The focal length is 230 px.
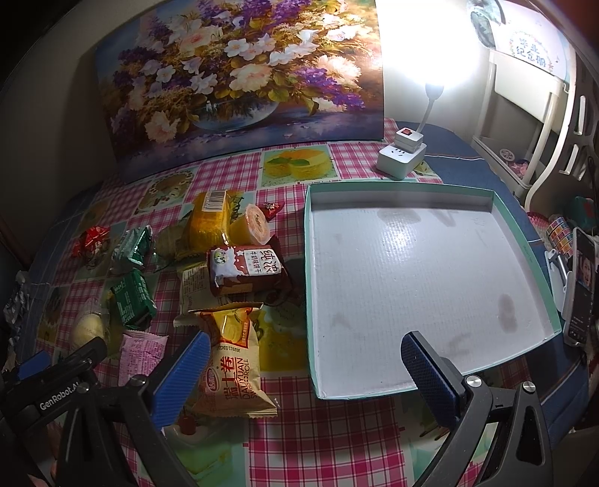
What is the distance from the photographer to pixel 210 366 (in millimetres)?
147

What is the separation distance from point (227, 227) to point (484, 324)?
290mm

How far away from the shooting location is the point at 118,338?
0.647 ft

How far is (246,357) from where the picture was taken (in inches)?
6.33

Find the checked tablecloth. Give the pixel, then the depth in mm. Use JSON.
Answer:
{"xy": [337, 442], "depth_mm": 139}

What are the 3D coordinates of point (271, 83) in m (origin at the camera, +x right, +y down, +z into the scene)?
(-0.056, -0.315, 0.308)

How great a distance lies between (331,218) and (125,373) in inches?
10.80

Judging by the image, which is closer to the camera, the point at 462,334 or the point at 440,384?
the point at 440,384

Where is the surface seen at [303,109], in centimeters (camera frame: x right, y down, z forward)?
(0.0, -27.5, 34.4)

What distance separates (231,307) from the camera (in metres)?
0.188

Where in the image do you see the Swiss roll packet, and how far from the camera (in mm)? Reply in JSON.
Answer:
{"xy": [232, 360], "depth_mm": 151}

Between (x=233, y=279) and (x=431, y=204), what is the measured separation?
26.5 centimetres

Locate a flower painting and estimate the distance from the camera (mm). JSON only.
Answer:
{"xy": [240, 75], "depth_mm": 292}

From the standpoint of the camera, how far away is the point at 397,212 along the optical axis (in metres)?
0.267

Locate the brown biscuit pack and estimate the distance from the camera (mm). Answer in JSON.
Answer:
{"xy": [247, 270], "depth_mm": 200}

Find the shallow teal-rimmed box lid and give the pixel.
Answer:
(521, 241)

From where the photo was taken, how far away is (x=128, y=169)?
37.8 centimetres

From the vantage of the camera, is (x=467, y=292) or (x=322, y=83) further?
(x=322, y=83)

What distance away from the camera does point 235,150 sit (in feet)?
1.274

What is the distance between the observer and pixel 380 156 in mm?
303

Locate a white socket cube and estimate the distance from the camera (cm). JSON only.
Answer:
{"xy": [401, 157], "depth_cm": 29.1}

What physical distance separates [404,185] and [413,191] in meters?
0.015

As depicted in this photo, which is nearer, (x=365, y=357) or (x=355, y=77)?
(x=365, y=357)
